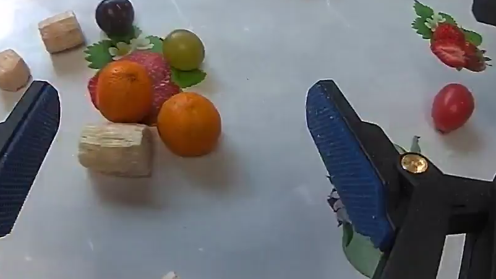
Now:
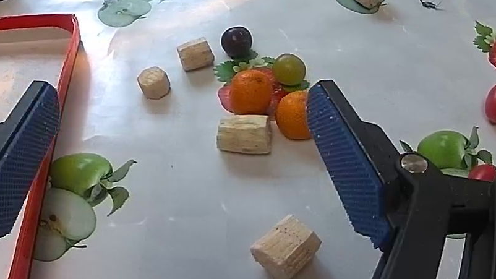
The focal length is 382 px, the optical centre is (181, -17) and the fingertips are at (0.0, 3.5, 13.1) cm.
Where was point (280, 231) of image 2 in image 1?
out of view
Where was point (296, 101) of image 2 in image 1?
[183, 108]
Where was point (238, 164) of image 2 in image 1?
[110, 187]
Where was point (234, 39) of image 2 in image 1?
[110, 13]
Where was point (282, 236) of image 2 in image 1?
out of view
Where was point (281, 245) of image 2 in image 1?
out of view
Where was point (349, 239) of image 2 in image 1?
out of view
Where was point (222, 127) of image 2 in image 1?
[84, 142]
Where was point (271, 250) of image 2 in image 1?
out of view
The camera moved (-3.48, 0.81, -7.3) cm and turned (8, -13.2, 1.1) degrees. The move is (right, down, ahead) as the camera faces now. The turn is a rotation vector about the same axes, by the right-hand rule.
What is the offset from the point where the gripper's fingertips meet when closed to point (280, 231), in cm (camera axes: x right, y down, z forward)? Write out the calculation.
In image 1: out of view, so can't triangulate
Estimated depth ≈ 16.8 cm
Right of the camera ≈ 5.3 cm
Down from the camera ≈ 13.3 cm
Offset = (right, down, depth) - fingertips = (5.3, 13.3, 16.8) - (0.0, 3.5, 13.1) = (5.3, 9.8, 3.7) cm
Would closing now pinch that exact spot? no
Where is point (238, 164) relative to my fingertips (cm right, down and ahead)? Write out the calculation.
In image 1: (110, 187)
Lens distortion: noticeable, but triangulation still works here
With the camera's turn undone = (110, 187) rotated by (-8, 13.2, -1.1) degrees = (201, 258)
Disparity in y = 258 - 164 = 94 px
Pixels from centre = 258 - (-17) = 275 px
Depth = (focal length * move down - pixels from centre * move ahead) / disparity = (382 * 0.81 - 275 * (-7.3)) / 94 = (309.42 - (-2007.5)) / 94 = 2316.92 / 94 = 24.6 cm
Right of the camera ≈ 4.0 cm
Down from the camera ≈ 12.7 cm
Offset = (right, down, depth) - fingertips = (4.0, 12.7, 24.6) - (0.0, 3.5, 13.1) = (4.0, 9.2, 11.5) cm
Would closing now pinch that exact spot? no
